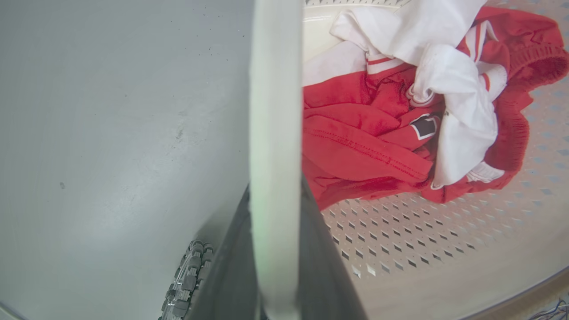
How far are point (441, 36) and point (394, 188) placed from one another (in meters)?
0.144

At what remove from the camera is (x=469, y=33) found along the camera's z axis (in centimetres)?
18.9

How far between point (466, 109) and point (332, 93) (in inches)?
4.59

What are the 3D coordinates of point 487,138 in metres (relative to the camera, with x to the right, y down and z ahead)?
(0.186, -0.014, 0.191)

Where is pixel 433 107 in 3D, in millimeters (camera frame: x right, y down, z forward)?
(139, -44, 199)

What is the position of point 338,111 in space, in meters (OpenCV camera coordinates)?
(0.053, -0.041, 0.211)

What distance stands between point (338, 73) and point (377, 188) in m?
0.126

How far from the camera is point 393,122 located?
20.4 cm

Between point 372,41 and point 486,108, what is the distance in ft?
0.386

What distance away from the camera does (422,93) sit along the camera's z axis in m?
0.186

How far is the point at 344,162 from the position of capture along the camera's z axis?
204mm

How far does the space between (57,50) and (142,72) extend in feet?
0.528

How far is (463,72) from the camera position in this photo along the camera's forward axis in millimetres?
170

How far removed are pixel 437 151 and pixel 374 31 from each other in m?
0.129

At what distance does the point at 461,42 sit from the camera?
18.8 centimetres

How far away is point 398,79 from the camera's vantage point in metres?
0.212

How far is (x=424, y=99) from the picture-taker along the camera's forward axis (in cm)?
19.1

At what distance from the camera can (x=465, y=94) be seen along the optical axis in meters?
0.173
